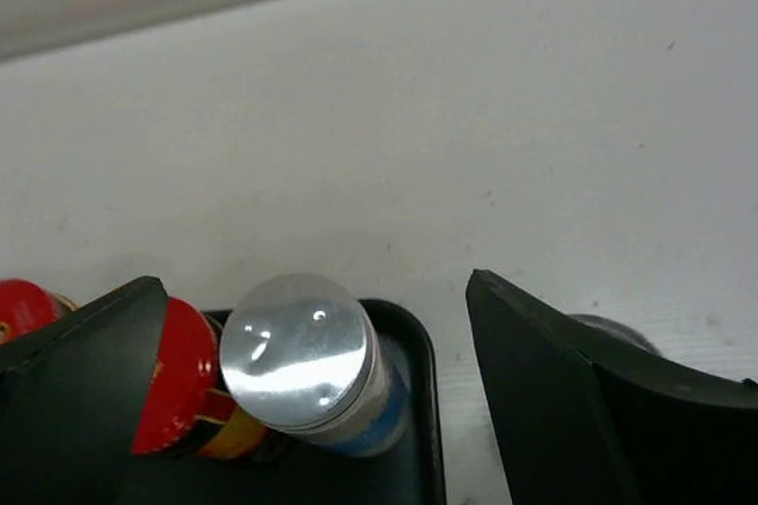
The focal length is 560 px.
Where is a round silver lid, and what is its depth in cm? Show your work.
Location: (297, 342)
Edges: (221, 368), (370, 333)
Apparent size = √((370 - 221)² + (368 - 333)²) = 153 px
True size ≈ 5.7 cm
Depth = focal length · true size / apparent size = 560 · 5.7 / 153 = 20.9 cm
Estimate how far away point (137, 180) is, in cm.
45.8
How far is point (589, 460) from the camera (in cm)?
7.9
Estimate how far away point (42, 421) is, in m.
0.09
